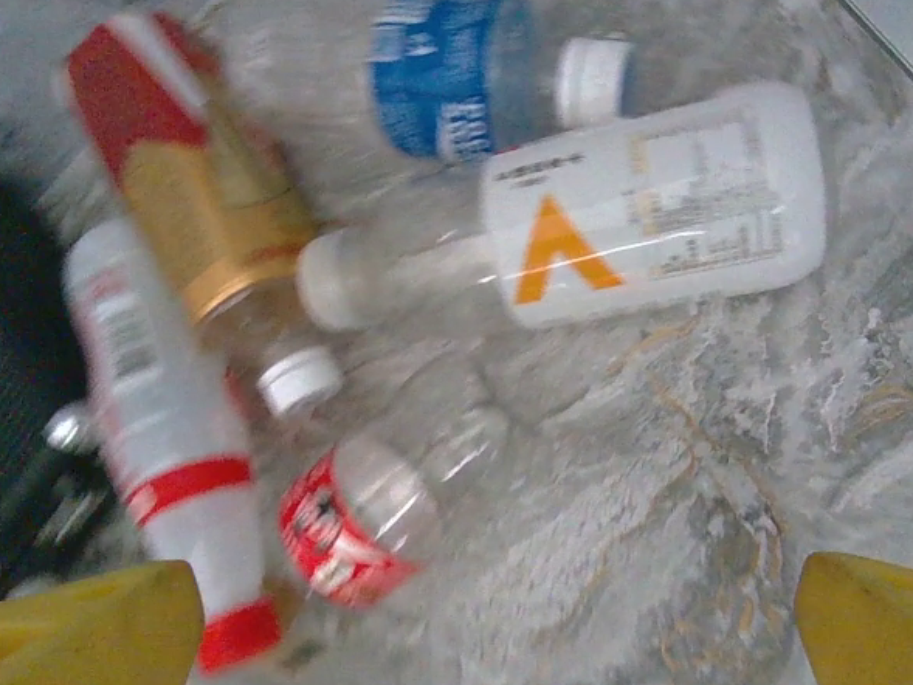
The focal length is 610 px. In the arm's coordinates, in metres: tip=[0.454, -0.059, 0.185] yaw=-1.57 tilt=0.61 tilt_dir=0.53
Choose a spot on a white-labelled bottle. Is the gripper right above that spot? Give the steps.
White-labelled bottle: pixel (647, 205)
Going straight down, the gripper lands at: (632, 471)
Offset right in the image ≈ 0.016 m
Offset up in the image ≈ 0.087 m
Image right, in the arm's axes = (cos(yaw), sin(yaw)) = (cos(-1.57), sin(-1.57)) = (0.001, -1.000)
Image up, in the arm's axes = (-sin(yaw), cos(yaw)) = (1.000, 0.001)
Move = offset right × image right + offset up × image up = 0.016 × (0.001, -1.000) + 0.087 × (1.000, 0.001) = (0.087, -0.016) m
Goal = tip + move = (0.454, -0.059) + (0.087, -0.016) = (0.541, -0.075) m
Distance to move = √(0.087² + (-0.016)²) = 0.088 m
Lined up (within 0.02 m)? 0.088 ≥ 0.02, so no
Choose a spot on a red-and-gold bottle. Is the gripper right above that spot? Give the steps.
Red-and-gold bottle: pixel (197, 157)
Going straight down, the gripper lands at: (632, 471)
Offset right in the image ≈ -0.159 m
Offset up in the image ≈ 0.131 m
Image right, in the arm's axes = (cos(yaw), sin(yaw)) = (cos(-1.57), sin(-1.57)) = (0.001, -1.000)
Image up, in the arm's axes = (-sin(yaw), cos(yaw)) = (1.000, 0.001)
Move = offset right × image right + offset up × image up = -0.159 × (0.001, -1.000) + 0.131 × (1.000, 0.001) = (0.131, 0.159) m
Goal = tip + move = (0.454, -0.059) + (0.131, 0.159) = (0.585, 0.100) m
Distance to move = √(0.131² + 0.159²) = 0.206 m
Lined up (within 0.02 m)? 0.206 ≥ 0.02, so no
